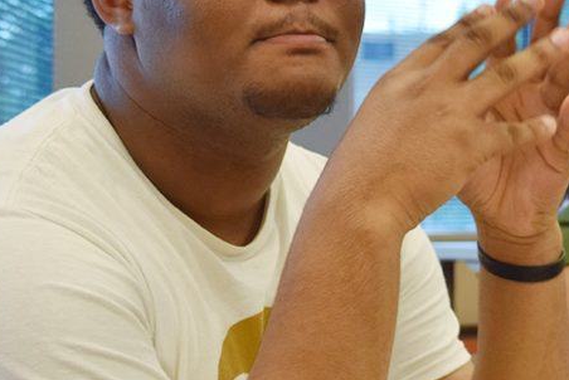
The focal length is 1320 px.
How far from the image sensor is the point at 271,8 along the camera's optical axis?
123 cm

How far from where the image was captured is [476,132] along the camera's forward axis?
1.06m

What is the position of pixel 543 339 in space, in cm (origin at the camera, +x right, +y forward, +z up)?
(27, 134, -15)

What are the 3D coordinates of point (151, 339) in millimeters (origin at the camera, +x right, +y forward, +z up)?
(-114, 1164, -129)

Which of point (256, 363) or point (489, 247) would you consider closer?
point (256, 363)

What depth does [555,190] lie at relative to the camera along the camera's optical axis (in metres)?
1.31

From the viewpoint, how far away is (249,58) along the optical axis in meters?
1.22

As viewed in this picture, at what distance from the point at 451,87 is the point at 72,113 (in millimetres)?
403

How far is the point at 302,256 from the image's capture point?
1056 mm

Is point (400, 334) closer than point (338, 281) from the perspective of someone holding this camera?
No

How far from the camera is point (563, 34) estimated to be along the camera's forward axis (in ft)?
3.59

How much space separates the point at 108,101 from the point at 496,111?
39 centimetres

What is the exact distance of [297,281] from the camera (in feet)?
3.45

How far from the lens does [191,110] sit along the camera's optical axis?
127 cm

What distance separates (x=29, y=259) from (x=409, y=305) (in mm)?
536

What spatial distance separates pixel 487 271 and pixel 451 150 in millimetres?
331

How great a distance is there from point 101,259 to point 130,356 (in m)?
0.09

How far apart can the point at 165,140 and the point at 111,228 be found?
6.2 inches

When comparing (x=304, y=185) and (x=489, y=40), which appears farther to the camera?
(x=304, y=185)

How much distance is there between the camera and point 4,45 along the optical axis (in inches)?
171

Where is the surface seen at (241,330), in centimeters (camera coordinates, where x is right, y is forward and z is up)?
(-4, 127, -13)
